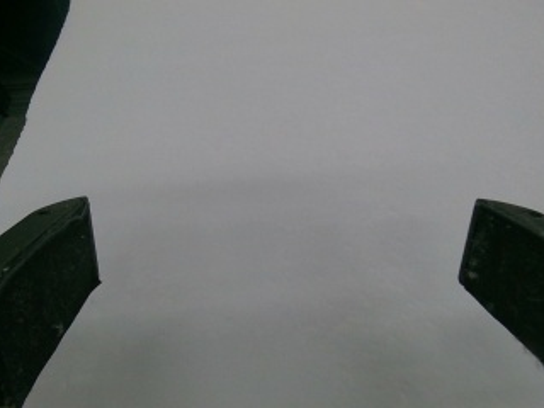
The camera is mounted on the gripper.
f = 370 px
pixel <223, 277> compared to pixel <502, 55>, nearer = pixel <223, 277>
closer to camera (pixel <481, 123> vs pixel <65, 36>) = pixel <481, 123>
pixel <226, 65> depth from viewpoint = 21.1 cm
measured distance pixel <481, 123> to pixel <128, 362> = 18.6 cm
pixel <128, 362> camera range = 11.8 cm
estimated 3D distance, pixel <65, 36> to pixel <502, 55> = 26.2 cm
